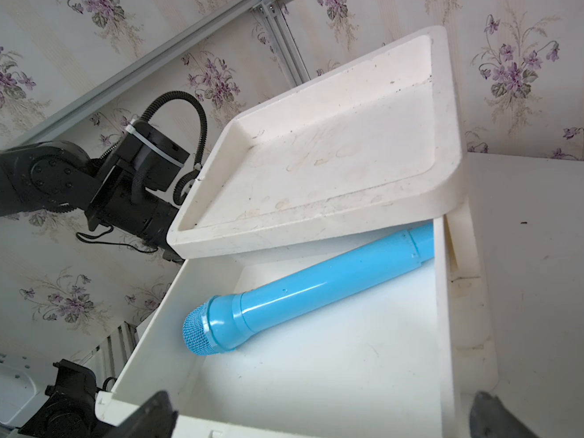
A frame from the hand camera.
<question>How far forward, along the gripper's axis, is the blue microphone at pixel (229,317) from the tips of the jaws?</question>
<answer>I'd say 14 centimetres.</answer>
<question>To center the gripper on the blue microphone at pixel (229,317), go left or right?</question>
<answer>I'd say left.</answer>
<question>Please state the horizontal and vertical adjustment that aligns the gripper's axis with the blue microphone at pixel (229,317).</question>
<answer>It's 8 centimetres left and 8 centimetres down.</answer>
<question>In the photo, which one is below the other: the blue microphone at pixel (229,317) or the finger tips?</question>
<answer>In the photo, the finger tips are below the blue microphone at pixel (229,317).</answer>
